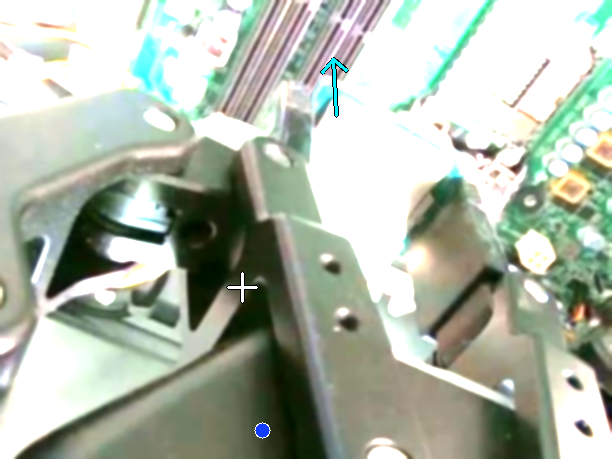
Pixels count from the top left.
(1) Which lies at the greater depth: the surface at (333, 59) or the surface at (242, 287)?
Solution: surface at (333, 59)
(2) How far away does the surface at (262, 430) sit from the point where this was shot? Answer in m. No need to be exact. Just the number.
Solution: 0.07
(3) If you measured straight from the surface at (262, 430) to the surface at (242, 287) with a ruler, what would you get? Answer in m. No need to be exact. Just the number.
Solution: 0.03
